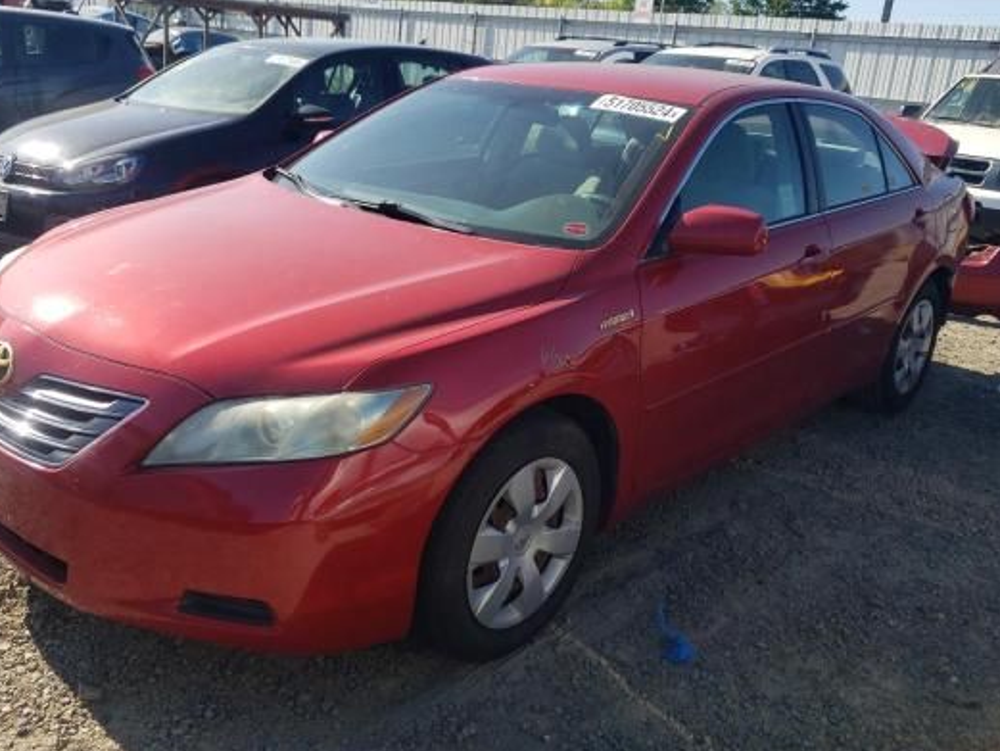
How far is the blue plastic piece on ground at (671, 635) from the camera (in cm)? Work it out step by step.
Edges: (658, 605), (695, 659)
Actual size ≈ 19.7 cm
Size in the image = √((695 - 658)² + (659 - 605)²) = 65 px
Focal length ≈ 960 px
Depth = focal length · actual size / size in the image = 960 · 19.7 / 65 = 291.0 cm
